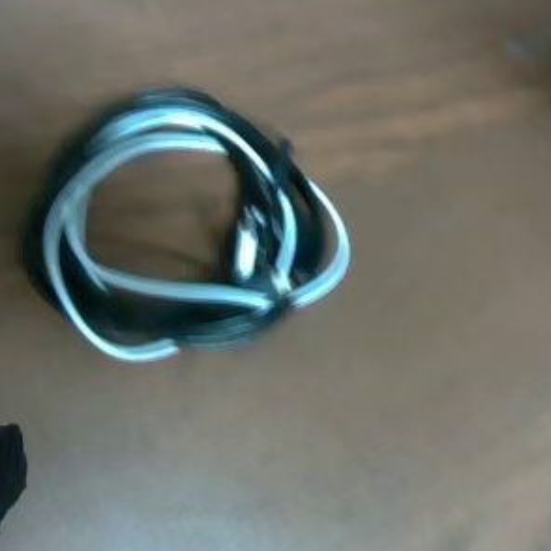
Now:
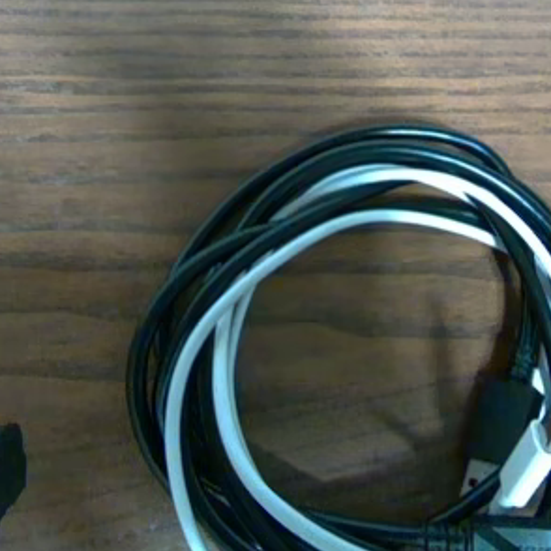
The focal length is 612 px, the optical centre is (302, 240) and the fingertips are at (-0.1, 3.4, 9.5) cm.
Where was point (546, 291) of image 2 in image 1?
[252, 167]
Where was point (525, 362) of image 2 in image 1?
[247, 207]
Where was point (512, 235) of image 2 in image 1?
[229, 142]
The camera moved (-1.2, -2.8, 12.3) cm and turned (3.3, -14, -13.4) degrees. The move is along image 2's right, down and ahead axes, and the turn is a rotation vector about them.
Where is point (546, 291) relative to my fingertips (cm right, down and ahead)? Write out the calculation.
Match in image 1: (252, 167)
Lens distortion: small
With the camera's turn undone = (252, 167) rotated by (-3.3, 14, 13.4) degrees = (415, 210)
Parallax in x = 415 - 546 = -131 px
Pixels from centre = 415 - 302 = 113 px
Depth = (focal length * move right - pixels from centre * move ahead) / parallax = (612 * (-1.2) - 113 * 12.3) / (-131) = (-734.4 - 1389.9) / (-131) = -2124.3 / (-131) = 16.2 cm
Right of the camera = (x - centre x) * depth / focal length = (546 - 302) * 16.2 / 612 = 6.5 cm
Down from the camera = (y - centre y) * depth / focal length = (291 - 240) * 16.2 / 612 = 1.3 cm
Offset = (right, down, depth) - fingertips = (6.5, 1.3, 16.2) - (-0.1, 3.4, 9.5) = (6.6, -2.1, 6.7) cm
Between the fingers? no
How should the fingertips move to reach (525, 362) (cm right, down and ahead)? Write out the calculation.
Match in image 1: (247, 207)
Lens distortion: small
With the camera's turn undone = (247, 207) rotated by (-3.3, 14, 13.4) degrees = (401, 248)
Parallax in x = 401 - 525 = -124 px
Pixels from centre = 401 - 302 = 99 px
Depth = (focal length * move right - pixels from centre * move ahead) / parallax = (612 * (-1.2) - 99 * 12.3) / (-124) = (-734.4 - 1217.7) / (-124) = -1952.1 / (-124) = 15.7 cm
Right of the camera = (x - centre x) * depth / focal length = (525 - 302) * 15.7 / 612 = 5.7 cm
Down from the camera = (y - centre y) * depth / focal length = (362 - 240) * 15.7 / 612 = 3.1 cm
Offset = (right, down, depth) - fingertips = (5.7, 3.1, 15.7) - (-0.1, 3.4, 9.5) = (5.8, -0.3, 6.2) cm
Between the fingers? no
